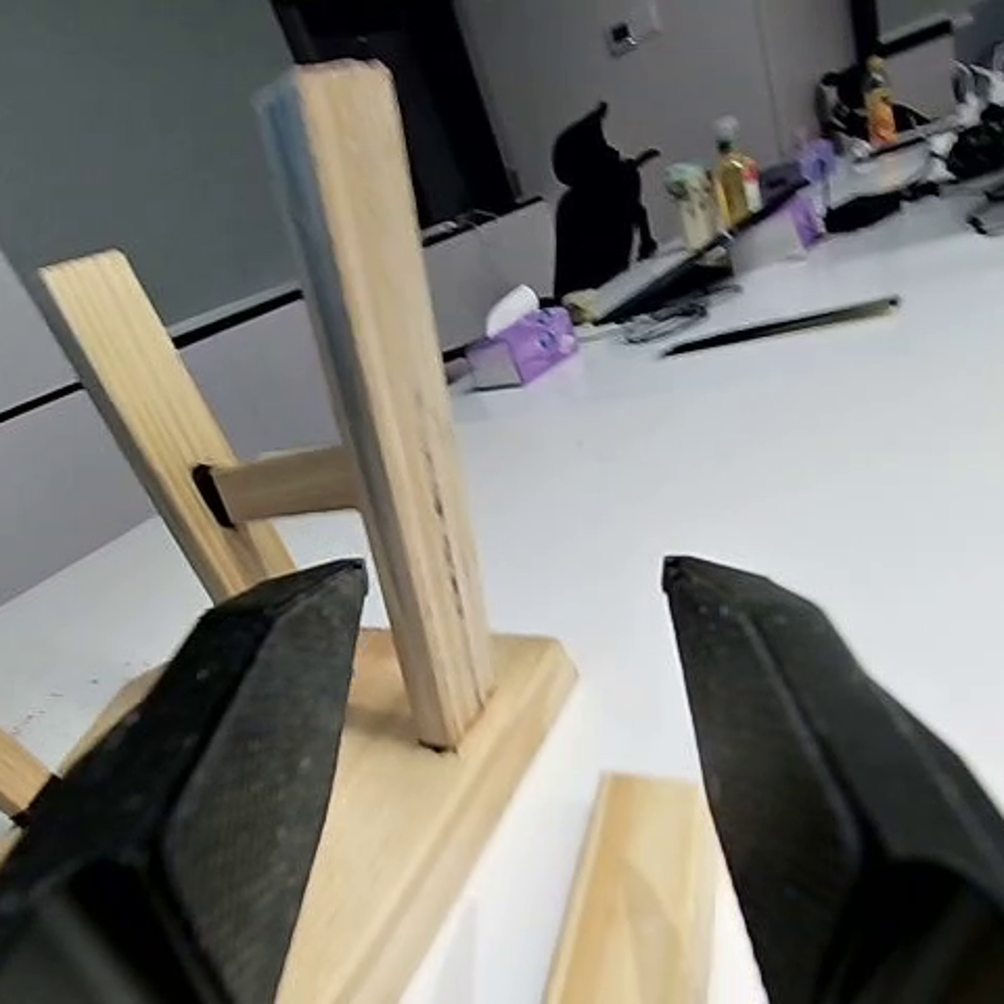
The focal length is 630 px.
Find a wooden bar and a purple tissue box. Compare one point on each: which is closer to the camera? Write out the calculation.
Wooden bar: pixel (634, 946), depth ≈ 16.2 cm
Purple tissue box: pixel (536, 344), depth ≈ 78.0 cm
Depths: 16.2 < 78.0
Closer: wooden bar
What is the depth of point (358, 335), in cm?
17.3
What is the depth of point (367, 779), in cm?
24.2
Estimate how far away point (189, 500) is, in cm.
26.7
